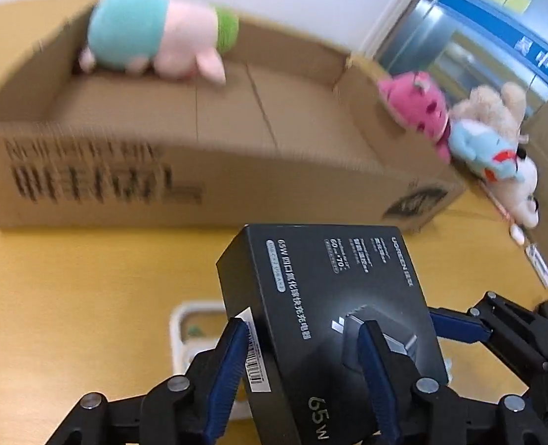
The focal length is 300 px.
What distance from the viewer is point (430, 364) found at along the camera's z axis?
128mm

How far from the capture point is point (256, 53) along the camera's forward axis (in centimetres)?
43.9

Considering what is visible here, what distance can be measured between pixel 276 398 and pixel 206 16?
36.8 centimetres

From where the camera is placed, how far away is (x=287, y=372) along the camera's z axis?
0.335 ft

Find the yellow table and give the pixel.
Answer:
[29, 323]

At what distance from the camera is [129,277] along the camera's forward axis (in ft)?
0.60

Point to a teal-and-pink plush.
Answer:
[153,36]

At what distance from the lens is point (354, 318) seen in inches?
4.67

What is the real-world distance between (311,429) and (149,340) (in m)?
0.11

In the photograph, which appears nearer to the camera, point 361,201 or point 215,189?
point 215,189

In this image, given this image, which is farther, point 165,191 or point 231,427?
point 165,191

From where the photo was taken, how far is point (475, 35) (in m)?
0.66

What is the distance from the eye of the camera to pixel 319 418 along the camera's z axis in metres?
0.10

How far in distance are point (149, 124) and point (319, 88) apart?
0.33m

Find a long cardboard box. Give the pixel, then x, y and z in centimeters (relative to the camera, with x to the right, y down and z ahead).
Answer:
(103, 180), at (-10.2, -2.6, 16.0)

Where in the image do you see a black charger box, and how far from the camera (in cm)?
(331,337), 11.6 cm

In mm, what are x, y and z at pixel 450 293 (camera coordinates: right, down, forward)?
(198, 79, 297)

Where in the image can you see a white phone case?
[189,332]

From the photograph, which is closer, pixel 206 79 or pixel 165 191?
pixel 165 191

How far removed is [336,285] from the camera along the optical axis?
0.13m

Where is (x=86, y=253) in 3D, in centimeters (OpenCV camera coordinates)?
(-12.9, 1.9, 17.9)

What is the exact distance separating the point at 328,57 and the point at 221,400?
528 millimetres
